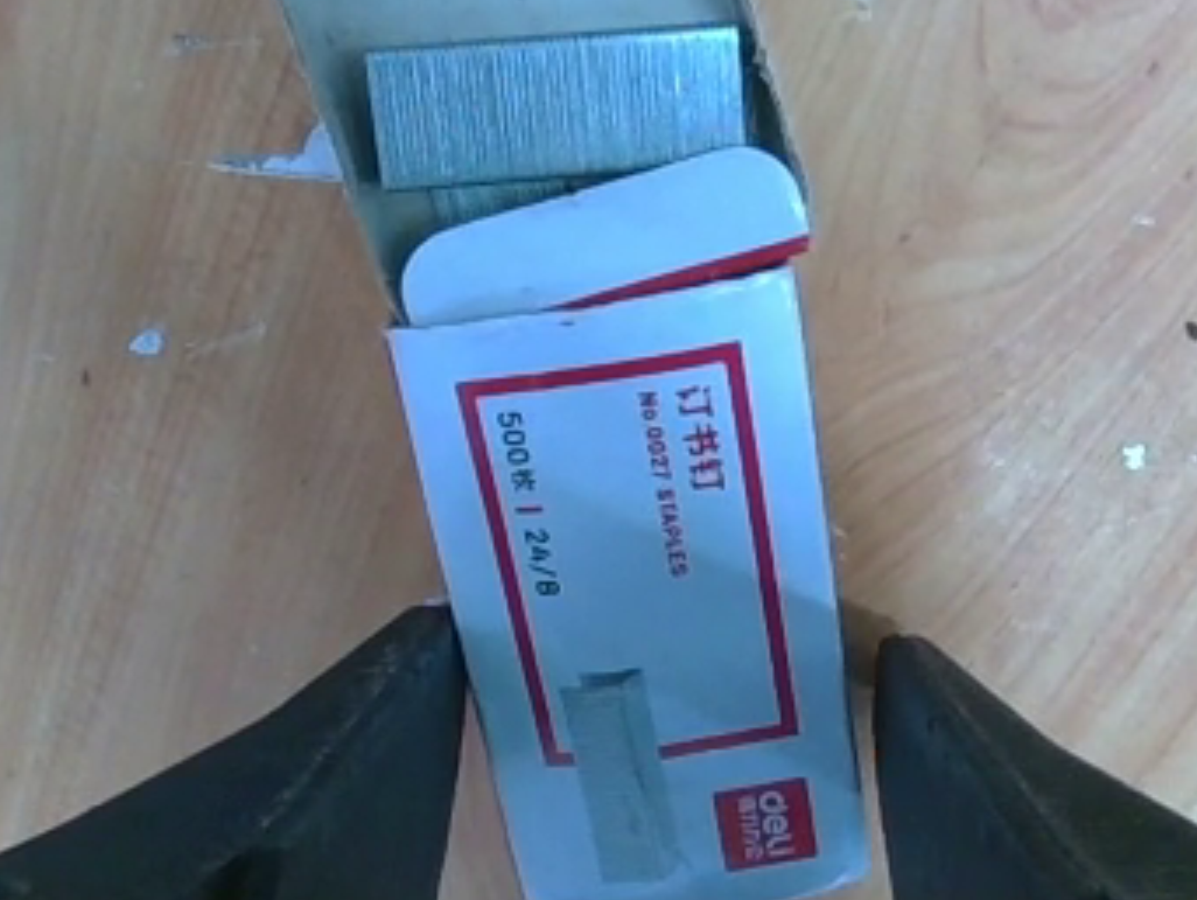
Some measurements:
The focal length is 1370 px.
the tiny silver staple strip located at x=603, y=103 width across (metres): 0.012
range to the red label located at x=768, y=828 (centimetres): 14.4
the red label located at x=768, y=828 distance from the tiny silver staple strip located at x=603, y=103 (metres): 0.075
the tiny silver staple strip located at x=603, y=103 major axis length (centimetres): 3.3
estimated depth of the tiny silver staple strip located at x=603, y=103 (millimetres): 122
